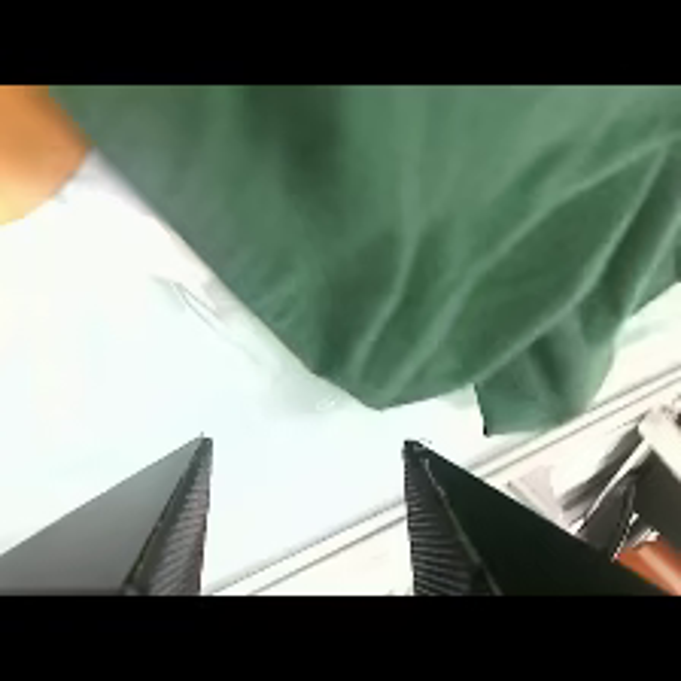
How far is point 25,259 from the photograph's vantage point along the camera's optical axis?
0.141m

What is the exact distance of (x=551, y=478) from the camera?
0.496m

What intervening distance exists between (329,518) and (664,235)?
7.54 inches

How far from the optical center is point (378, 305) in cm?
22.4

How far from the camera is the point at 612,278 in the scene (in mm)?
323

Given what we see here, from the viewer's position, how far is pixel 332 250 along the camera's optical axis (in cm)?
19.7

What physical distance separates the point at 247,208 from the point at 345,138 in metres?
0.029

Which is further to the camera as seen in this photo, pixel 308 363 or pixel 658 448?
pixel 658 448

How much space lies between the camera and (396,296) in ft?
0.750

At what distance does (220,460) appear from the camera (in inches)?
9.08

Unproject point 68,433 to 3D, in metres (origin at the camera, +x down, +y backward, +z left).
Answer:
(0.020, -0.179, 0.061)

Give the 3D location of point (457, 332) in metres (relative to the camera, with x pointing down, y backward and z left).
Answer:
(-0.007, -0.275, -0.053)

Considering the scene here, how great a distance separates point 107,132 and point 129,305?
0.044 meters

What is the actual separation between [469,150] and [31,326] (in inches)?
5.00

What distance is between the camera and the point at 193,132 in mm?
144

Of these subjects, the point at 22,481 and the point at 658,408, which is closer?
the point at 22,481

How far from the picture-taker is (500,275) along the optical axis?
27.2cm

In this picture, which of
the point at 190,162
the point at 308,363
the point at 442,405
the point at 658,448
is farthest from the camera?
the point at 658,448

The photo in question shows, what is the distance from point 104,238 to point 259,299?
0.168 ft

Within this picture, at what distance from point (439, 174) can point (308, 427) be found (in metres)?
0.097

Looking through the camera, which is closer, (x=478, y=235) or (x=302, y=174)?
(x=302, y=174)

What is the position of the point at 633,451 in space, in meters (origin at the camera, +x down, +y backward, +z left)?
(0.076, -0.556, -0.241)

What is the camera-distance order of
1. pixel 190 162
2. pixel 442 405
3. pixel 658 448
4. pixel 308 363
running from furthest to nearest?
pixel 658 448 → pixel 442 405 → pixel 308 363 → pixel 190 162
